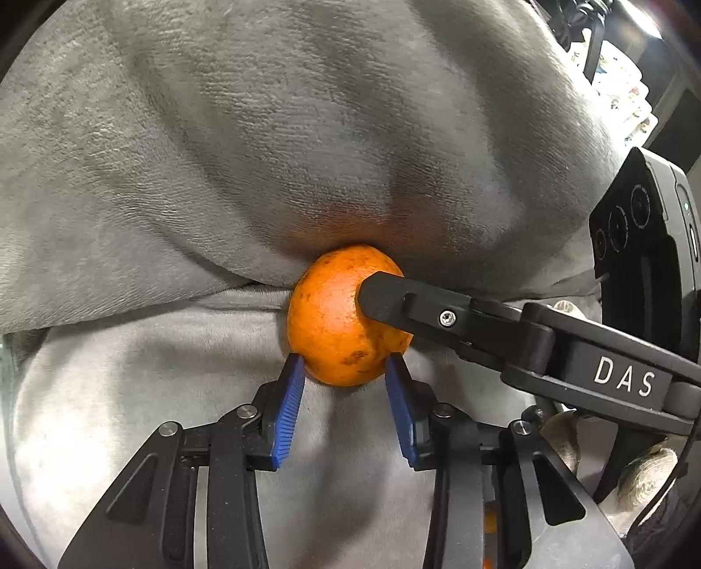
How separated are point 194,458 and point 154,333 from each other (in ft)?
0.236

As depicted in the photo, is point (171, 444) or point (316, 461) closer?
point (171, 444)

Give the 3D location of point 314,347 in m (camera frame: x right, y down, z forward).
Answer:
(-0.012, 0.023, 0.106)

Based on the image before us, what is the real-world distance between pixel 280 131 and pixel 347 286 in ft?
0.200

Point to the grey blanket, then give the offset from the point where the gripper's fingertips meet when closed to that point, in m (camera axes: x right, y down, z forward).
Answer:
[262,152], offset (-0.025, -0.078, -0.057)

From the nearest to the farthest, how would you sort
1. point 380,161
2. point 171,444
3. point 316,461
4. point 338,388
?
point 171,444 < point 380,161 < point 316,461 < point 338,388

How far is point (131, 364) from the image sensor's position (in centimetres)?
9.3

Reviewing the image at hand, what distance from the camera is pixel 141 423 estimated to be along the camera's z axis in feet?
0.270

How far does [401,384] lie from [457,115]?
0.094 m

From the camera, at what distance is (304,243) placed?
11.3cm

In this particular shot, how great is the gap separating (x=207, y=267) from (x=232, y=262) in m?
0.013

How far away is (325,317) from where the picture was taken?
0.104 m

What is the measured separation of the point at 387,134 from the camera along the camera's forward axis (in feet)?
0.237

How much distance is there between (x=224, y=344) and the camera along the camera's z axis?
0.384 ft

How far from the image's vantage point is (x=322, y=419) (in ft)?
0.380

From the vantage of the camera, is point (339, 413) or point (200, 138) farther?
point (339, 413)

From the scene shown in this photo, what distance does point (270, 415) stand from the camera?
0.244ft

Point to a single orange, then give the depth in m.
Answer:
(340,314), 0.103 m

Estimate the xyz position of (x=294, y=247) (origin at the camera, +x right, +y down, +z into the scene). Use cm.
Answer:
(-2.2, -1.9, 11.5)
